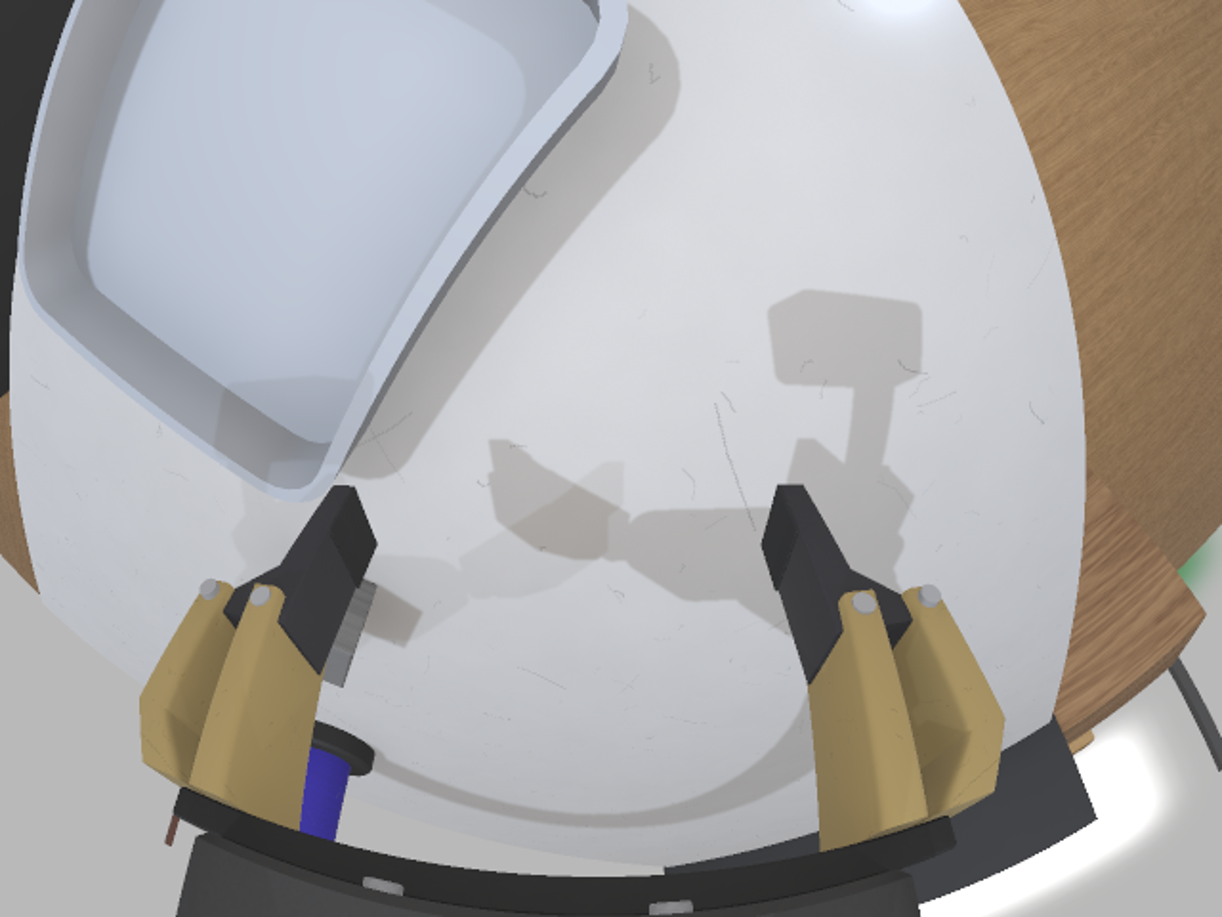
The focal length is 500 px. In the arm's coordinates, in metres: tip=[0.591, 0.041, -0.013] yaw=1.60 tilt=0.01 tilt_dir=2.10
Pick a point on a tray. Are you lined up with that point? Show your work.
Tray: pixel (285, 197)
Spot straight below the gripper: (571, 399)
Error right in the image ≈ -0.083 m
Error up in the image ≈ 0.074 m
Image right, in the arm's axes = (cos(yaw), sin(yaw)) = (cos(1.60), sin(1.60)) = (-0.029, 1.000)
Image up, in the arm's axes = (-sin(yaw), cos(yaw)) = (-1.000, -0.029)
Move = error right * image right + error up * image up = -0.083 * (-0.029, 1.000) + 0.074 * (-1.000, -0.029) = (-0.072, -0.085) m
New position = tip + move = (0.591, 0.041) + (-0.072, -0.085) = (0.519, -0.044) m
Distance to move = sqrt((-0.072)^2 + (-0.085)^2) = 0.111 m
Lined up (within 0.02 m)? 0.111 >= 0.02, so no
